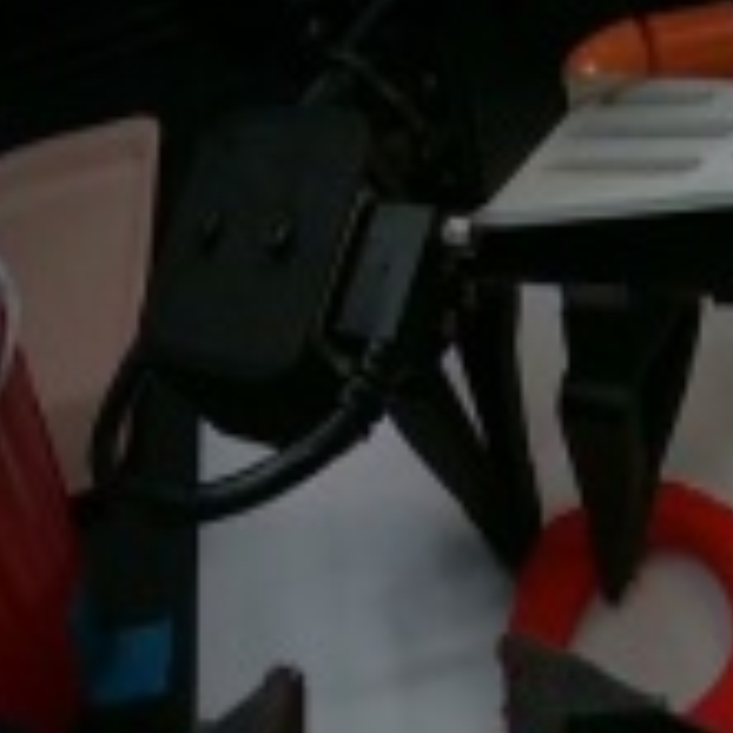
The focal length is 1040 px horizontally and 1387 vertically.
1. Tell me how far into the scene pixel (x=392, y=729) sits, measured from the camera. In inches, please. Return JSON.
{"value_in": 12.9}
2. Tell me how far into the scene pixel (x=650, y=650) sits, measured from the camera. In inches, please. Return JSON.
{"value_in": 12.7}
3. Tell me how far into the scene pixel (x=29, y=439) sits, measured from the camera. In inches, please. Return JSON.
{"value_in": 12.4}
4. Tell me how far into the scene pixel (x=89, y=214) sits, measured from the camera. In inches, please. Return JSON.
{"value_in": 21.4}
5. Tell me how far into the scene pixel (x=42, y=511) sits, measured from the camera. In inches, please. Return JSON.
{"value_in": 12.6}
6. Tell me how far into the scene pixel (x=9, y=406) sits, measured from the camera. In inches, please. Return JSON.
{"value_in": 11.8}
